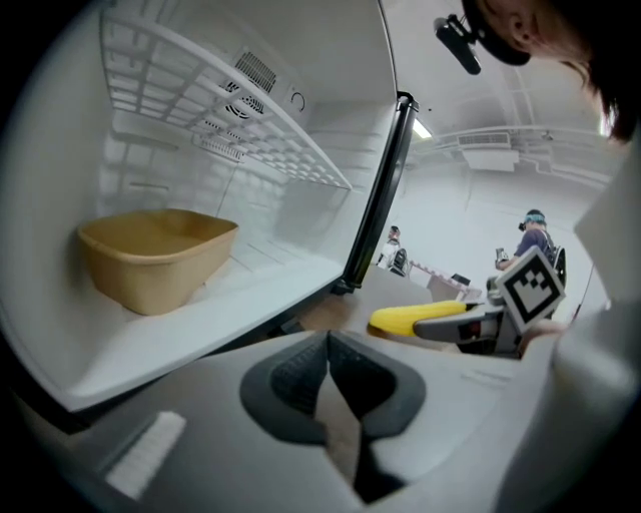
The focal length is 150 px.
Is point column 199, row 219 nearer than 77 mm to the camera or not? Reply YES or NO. NO
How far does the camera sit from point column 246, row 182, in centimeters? 26.5 cm
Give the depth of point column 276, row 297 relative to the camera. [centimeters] 15.8 cm
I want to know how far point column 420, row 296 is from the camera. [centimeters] 50.4 cm
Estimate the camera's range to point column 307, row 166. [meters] 0.230 m
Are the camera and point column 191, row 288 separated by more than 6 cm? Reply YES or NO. YES
